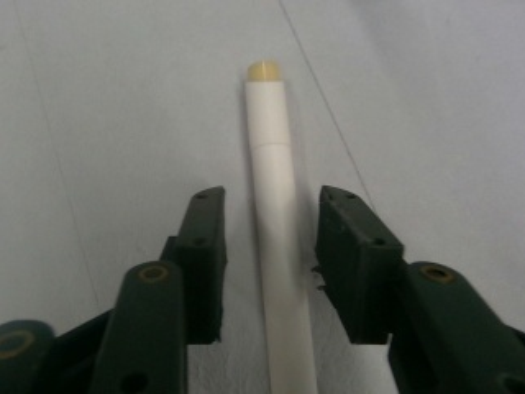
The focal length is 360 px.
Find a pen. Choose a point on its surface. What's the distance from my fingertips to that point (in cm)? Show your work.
Where the fingertips would meet: pixel (268, 217), depth: about 11.2 cm
Pen: pixel (276, 238), depth: about 10.6 cm
Ahead = object depth - fingertip depth = 10.6 - 11.2 = -0.6 cm
Right of the fingertips: about 0.2 cm
Down from the fingertips: about 0.6 cm
Straight-line distance = sqrt(ahead^2 + right^2 + down^2) = sqrt((-0.6)^2 + 0.2^2 + 0.6^2) = 0.9 cm
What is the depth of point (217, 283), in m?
0.073
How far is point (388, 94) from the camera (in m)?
0.122
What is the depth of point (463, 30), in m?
0.126
